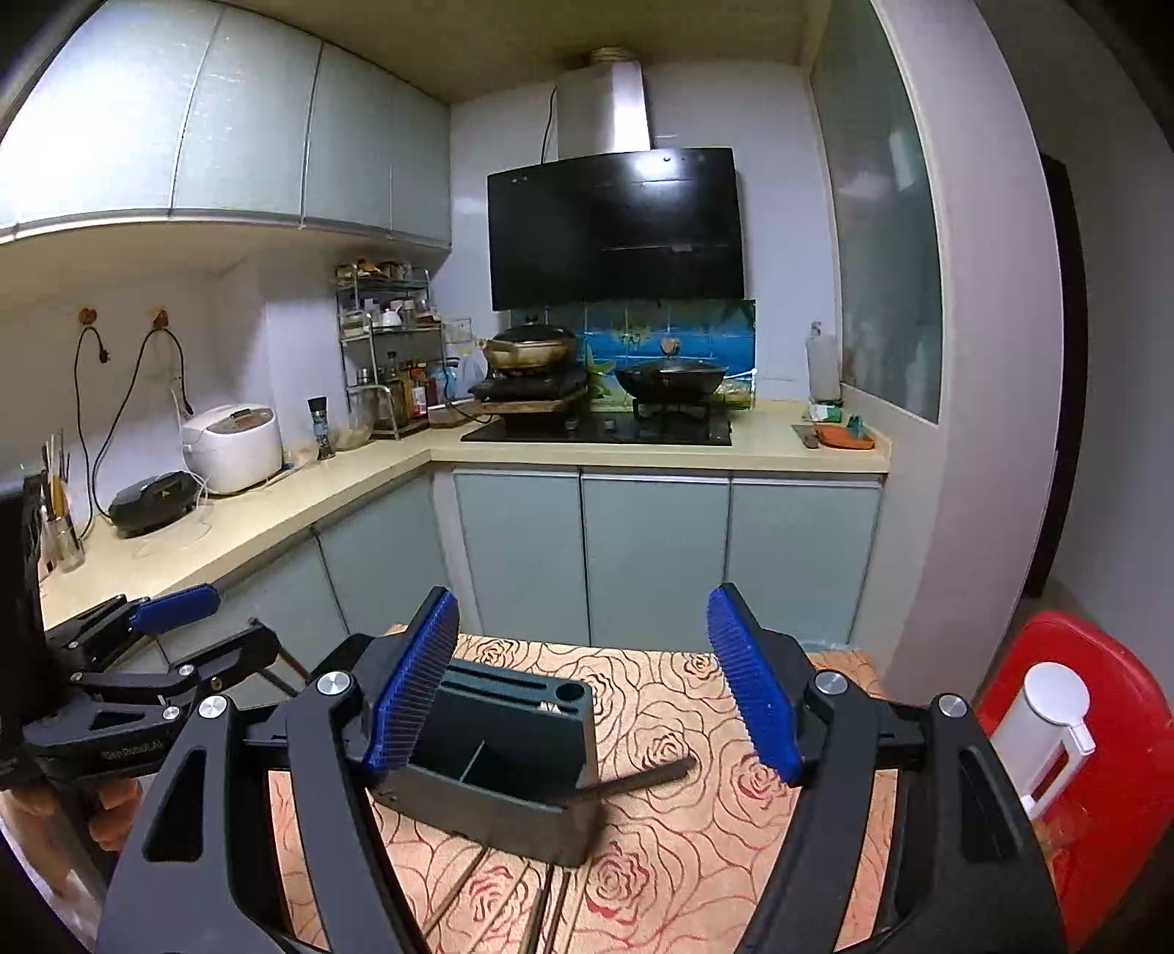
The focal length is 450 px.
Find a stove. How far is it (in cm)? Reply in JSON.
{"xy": [695, 425], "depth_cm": 124.0}
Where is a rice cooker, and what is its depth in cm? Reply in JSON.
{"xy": [234, 442], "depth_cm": 85.6}
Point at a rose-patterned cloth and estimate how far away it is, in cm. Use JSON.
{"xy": [666, 856], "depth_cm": 26.9}
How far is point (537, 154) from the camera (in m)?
1.347
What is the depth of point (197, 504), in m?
0.852
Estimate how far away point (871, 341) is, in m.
1.003
